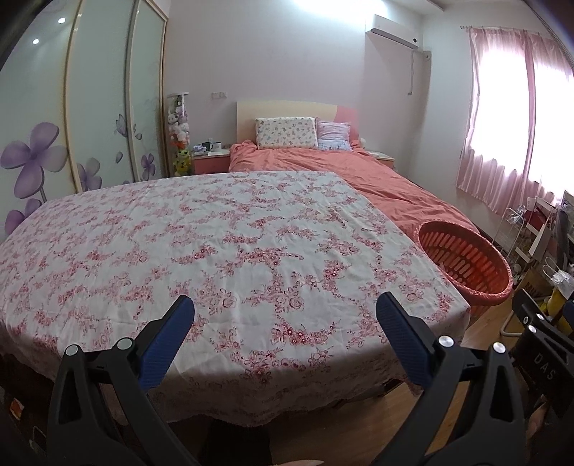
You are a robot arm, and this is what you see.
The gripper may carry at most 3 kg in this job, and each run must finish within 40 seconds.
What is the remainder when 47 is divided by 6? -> The remainder is 5
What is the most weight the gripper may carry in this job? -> The gripper may carry at most 3 kg.
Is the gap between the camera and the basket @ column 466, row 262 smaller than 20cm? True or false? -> False.
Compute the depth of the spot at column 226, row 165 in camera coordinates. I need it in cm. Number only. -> 221.9
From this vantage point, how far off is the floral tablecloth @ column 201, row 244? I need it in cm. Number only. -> 33.5
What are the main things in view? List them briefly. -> Floral cloth, bed, pillows, basket, wardrobe, curtains, air conditioner, gripper parts
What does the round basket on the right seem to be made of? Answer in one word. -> Plastic
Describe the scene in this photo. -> A bedroom is seen from behind a large surface covered with a pale floral cloth. A bed with reddish-orange bedding and two pillows stands behind it, with a wardrobe decorated with purple flowers on the left and a bright curtained window on the right. Black gripper parts show along the bottom edge.
